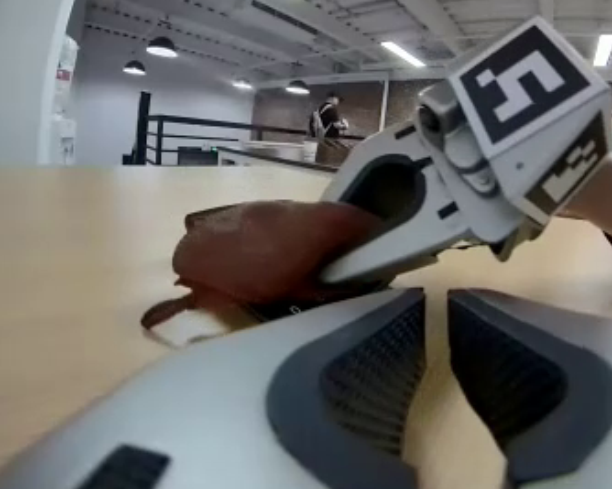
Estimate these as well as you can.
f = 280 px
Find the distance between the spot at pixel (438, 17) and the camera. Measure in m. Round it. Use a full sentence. The depth of the spot at pixel (438, 17) is 2.72m.
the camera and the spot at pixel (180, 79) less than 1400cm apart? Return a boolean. true
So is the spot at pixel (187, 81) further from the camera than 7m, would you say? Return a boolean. false
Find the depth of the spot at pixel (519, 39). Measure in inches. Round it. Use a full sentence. The z-distance from the camera to the spot at pixel (519, 39) is 3in.
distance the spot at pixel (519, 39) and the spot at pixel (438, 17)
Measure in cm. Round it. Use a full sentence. As the crow flies, the spot at pixel (519, 39) to the spot at pixel (438, 17) is 437cm.
